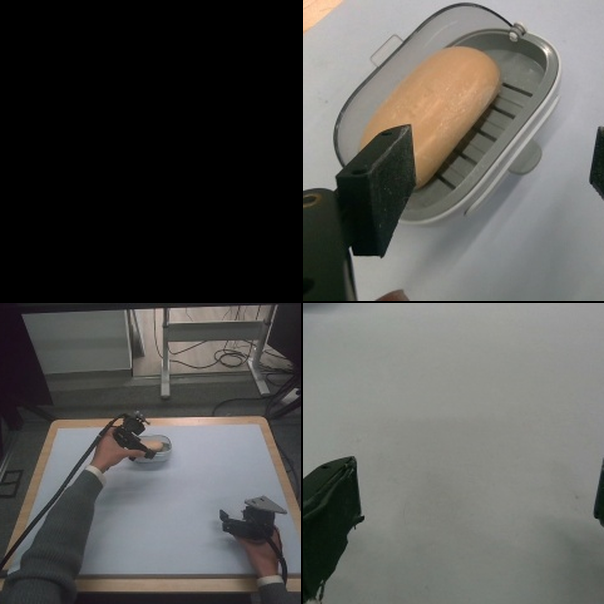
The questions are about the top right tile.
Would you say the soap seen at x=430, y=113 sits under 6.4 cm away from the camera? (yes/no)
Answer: No.
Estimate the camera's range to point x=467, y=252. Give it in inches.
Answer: 6.9 in.
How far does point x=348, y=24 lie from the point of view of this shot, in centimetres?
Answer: 22.2 cm.
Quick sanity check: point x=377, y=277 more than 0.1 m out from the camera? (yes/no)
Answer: Yes.
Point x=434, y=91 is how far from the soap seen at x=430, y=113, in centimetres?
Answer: 1.5 cm.
